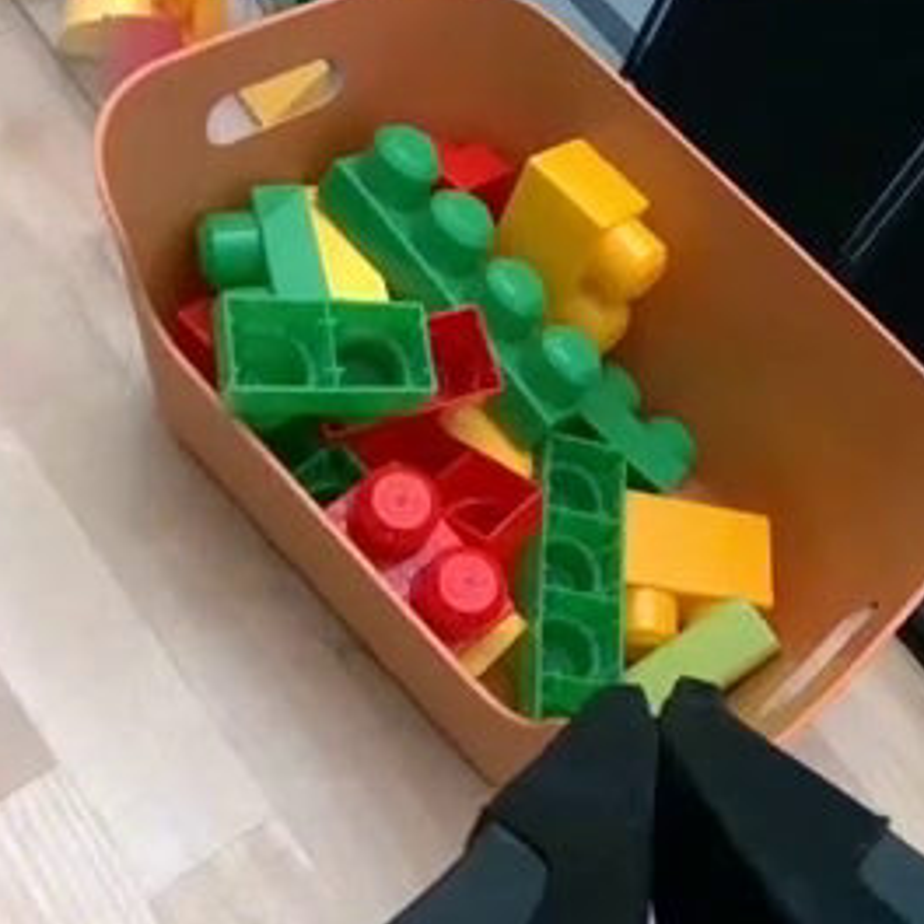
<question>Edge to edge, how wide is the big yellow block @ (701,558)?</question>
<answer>About 4cm</answer>
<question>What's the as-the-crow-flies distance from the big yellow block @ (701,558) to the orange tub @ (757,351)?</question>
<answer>About 8cm</answer>
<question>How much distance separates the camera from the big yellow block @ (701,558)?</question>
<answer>About 43cm</answer>
